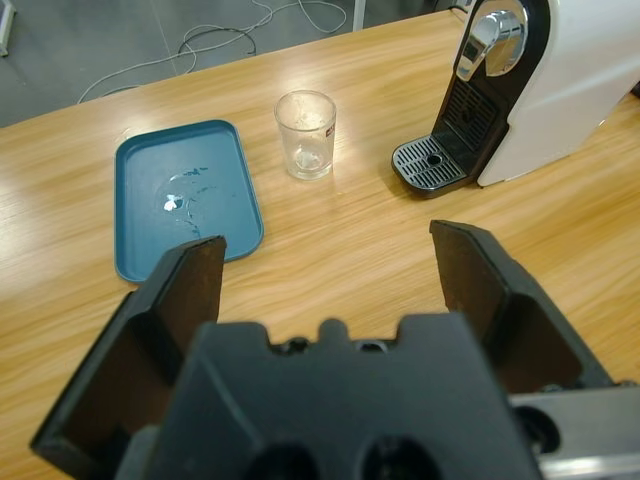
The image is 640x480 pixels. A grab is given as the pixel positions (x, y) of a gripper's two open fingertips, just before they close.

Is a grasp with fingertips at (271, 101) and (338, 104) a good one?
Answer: No

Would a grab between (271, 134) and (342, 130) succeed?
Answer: Yes

